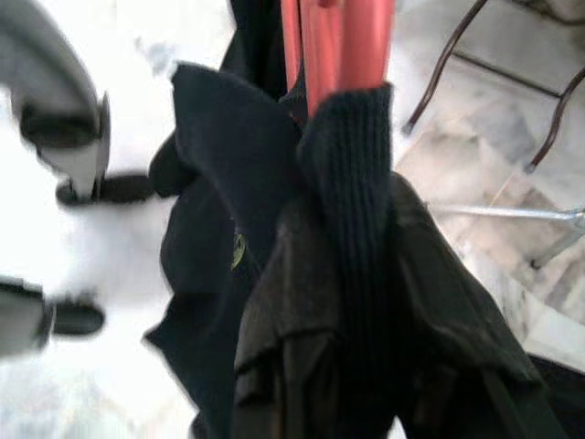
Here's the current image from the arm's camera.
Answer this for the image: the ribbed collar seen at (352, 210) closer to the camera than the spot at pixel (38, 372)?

yes

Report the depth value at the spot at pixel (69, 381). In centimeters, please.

It's 69.6 centimeters away.

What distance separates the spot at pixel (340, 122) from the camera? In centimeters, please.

It's 6.1 centimeters away.

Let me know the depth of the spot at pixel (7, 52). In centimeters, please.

30.6 centimeters from the camera.

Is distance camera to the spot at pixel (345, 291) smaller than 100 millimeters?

yes

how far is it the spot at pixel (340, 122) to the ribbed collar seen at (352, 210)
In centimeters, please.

The distance is about 1.5 centimeters.

